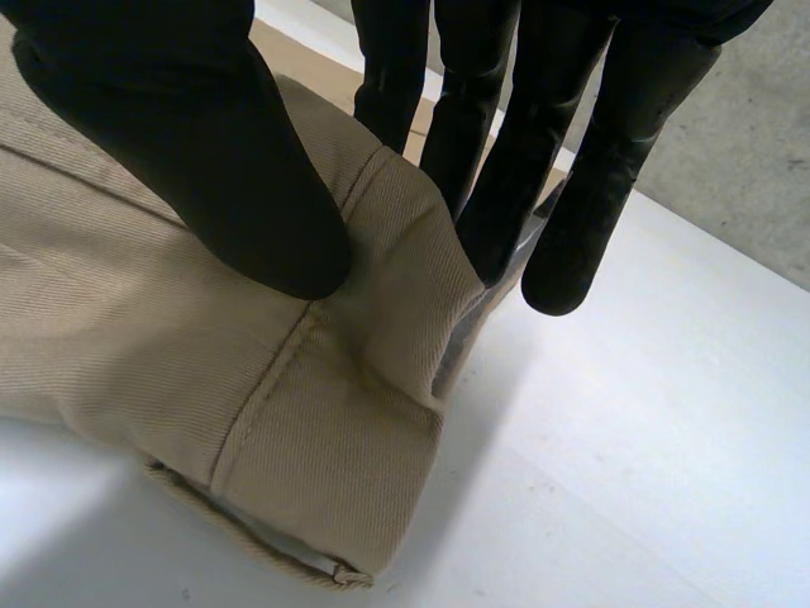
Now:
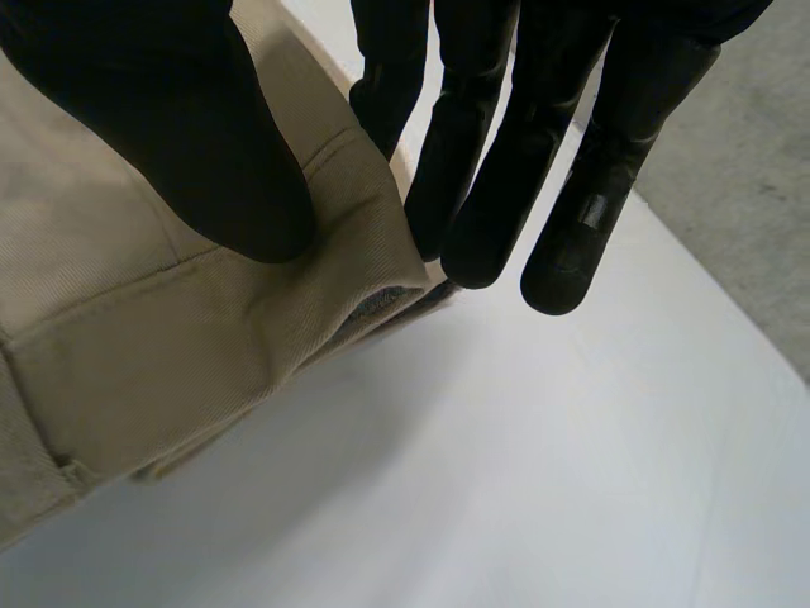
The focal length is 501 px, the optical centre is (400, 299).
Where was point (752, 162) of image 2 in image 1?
[770, 141]
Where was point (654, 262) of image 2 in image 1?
[712, 264]
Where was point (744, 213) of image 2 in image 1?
[778, 193]
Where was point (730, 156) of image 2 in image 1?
[745, 141]
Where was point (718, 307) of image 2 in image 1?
[786, 294]
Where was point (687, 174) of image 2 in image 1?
[705, 170]
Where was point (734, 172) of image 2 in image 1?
[754, 156]
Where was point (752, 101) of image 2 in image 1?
[751, 84]
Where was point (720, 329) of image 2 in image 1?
[805, 316]
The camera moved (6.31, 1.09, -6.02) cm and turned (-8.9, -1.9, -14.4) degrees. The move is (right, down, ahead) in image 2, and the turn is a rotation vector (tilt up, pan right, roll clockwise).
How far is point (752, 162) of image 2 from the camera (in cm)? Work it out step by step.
Match in image 1: (770, 141)
Lens distortion: small
Corrected for the turn = (770, 141) rotated by (8.9, 1.9, 14.4) degrees = (856, 155)
Disparity in x = 856 - 752 = 104 px
Pixels from centre = 856 - 400 = 456 px
Depth = (focal length * move right - pixels from centre * move ahead) / disparity = (501 * 6.31 - 456 * (-6.02)) / 104 = (3161.31 - (-2745.12)) / 104 = 5906.43 / 104 = 56.8 cm
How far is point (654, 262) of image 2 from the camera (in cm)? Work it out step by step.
Match in image 1: (712, 264)
Lens distortion: small
Corrected for the turn = (712, 264) rotated by (8.9, 1.9, 14.4) degrees = (748, 268)
Disparity in x = 748 - 654 = 94 px
Pixels from centre = 748 - 400 = 348 px
Depth = (focal length * move right - pixels from centre * move ahead) / disparity = (501 * 6.31 - 348 * (-6.02)) / 94 = (3161.31 - (-2094.96)) / 94 = 5256.27 / 94 = 55.9 cm
